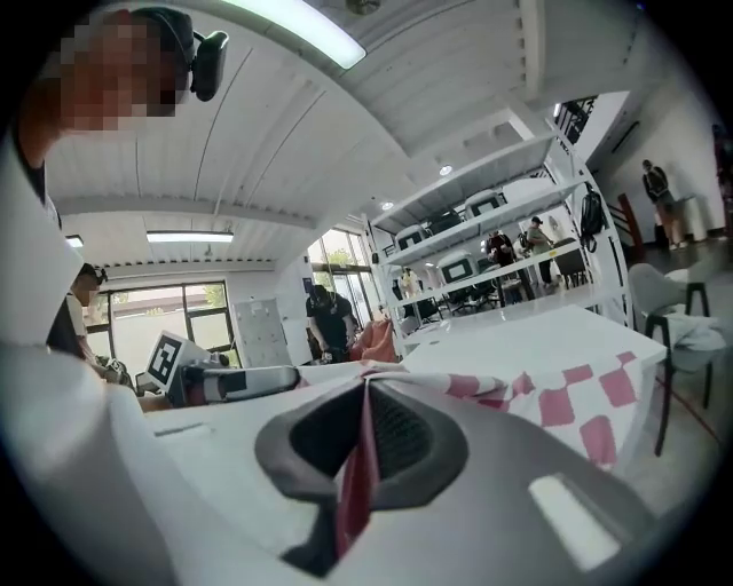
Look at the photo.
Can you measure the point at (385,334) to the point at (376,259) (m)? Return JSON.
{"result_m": 1.00}
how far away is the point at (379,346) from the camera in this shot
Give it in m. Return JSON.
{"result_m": 2.03}
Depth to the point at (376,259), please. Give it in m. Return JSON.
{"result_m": 1.68}
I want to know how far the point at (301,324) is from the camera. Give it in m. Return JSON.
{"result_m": 4.36}
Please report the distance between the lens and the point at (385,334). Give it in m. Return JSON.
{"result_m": 2.16}
